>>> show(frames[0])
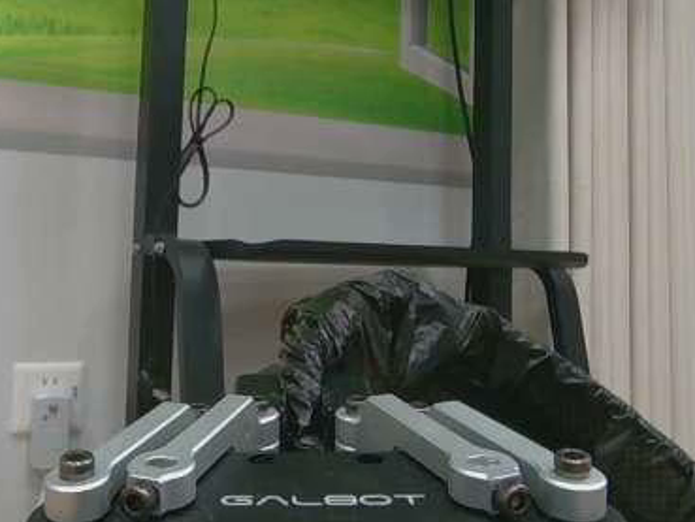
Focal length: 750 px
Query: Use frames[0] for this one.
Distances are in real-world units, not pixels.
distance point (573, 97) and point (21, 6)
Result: 0.800 metres.
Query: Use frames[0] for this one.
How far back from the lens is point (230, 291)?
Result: 1.001 metres.
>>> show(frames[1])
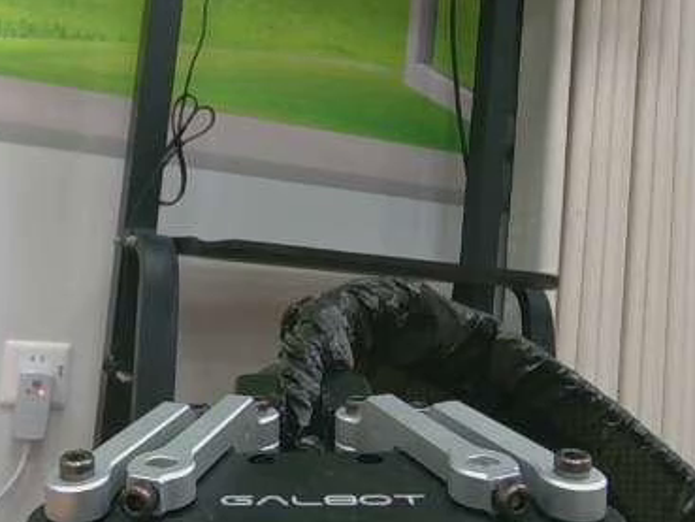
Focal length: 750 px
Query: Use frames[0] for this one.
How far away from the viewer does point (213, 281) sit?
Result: 0.717 metres.
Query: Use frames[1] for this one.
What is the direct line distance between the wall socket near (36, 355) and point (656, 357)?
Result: 0.935 metres.
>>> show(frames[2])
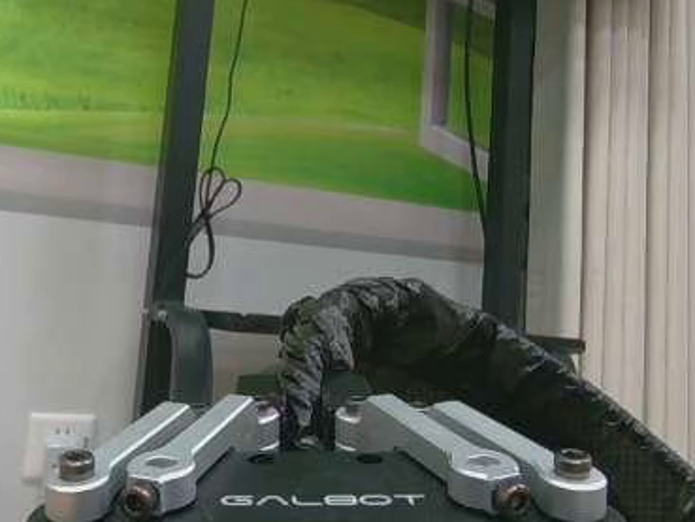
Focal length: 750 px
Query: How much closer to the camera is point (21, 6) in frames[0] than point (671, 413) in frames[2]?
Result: 0.392 metres.
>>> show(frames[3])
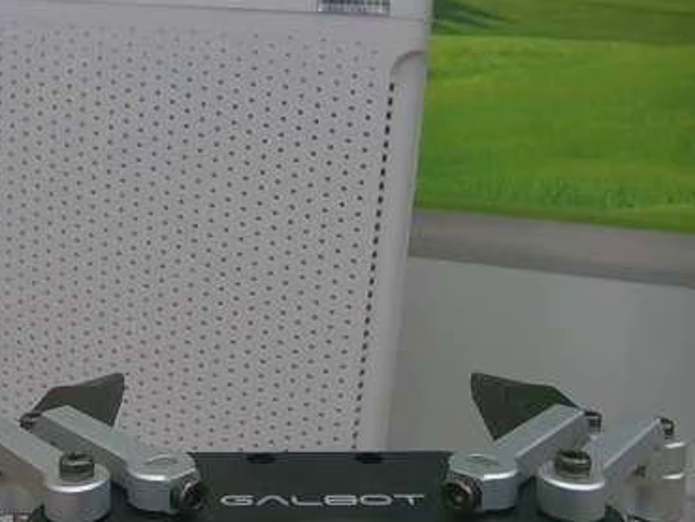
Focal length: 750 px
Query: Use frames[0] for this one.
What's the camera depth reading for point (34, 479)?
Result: 0.861 metres.
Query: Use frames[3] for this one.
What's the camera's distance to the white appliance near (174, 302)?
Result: 0.791 metres.
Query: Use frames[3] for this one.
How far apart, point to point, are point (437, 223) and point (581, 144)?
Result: 0.254 metres.
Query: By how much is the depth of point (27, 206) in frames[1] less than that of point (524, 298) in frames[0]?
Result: 0.259 metres.
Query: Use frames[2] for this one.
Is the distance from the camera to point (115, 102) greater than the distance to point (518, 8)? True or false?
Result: False.
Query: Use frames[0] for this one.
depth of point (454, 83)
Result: 1.210 metres.
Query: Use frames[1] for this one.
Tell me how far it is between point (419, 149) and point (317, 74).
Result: 0.209 metres.
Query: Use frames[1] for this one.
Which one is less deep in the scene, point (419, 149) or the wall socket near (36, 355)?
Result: The wall socket near (36, 355).
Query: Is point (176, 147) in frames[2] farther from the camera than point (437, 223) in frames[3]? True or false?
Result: False.
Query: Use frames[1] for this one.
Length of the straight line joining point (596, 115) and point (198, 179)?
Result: 0.616 metres.
